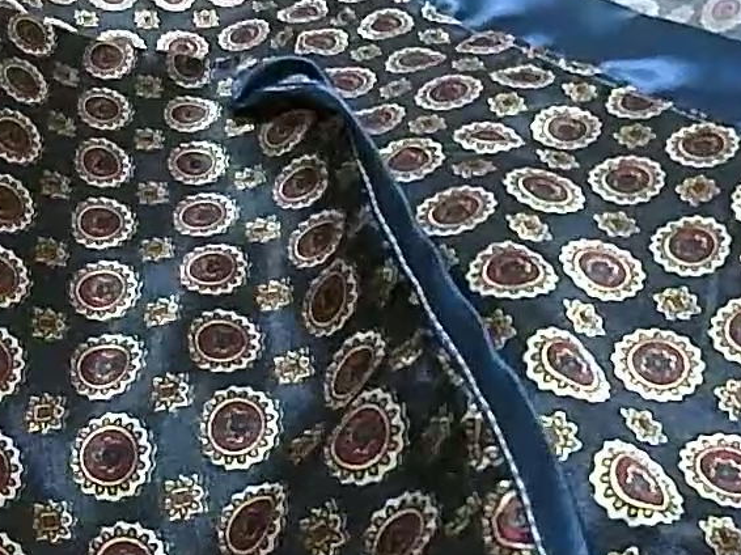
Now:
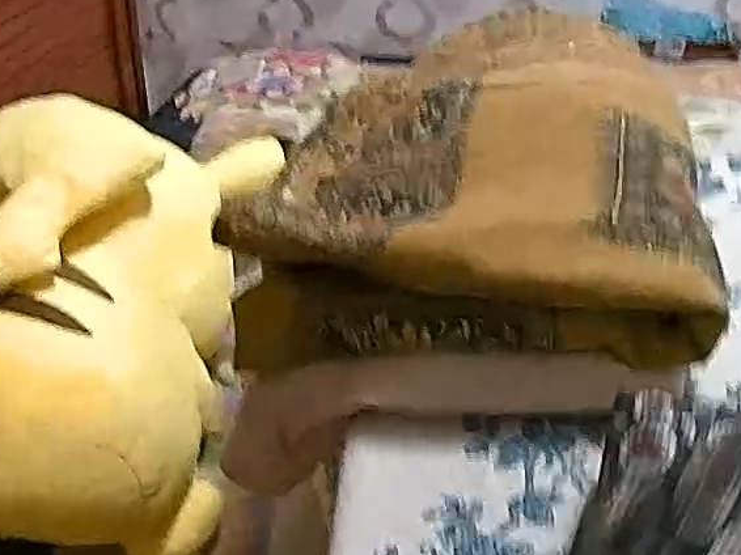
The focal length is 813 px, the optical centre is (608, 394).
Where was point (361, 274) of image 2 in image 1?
out of view
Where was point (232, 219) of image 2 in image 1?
out of view
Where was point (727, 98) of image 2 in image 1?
out of view
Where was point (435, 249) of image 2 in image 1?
out of view
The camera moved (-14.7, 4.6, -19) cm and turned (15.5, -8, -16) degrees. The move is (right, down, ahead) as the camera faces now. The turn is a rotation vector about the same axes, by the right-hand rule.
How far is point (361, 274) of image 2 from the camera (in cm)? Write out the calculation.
Match in image 1: out of view, so can't triangulate
Depth by eye ≈ 25.6 cm
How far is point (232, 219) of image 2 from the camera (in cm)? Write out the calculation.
Match in image 1: out of view, so can't triangulate
Depth by eye ≈ 24.4 cm
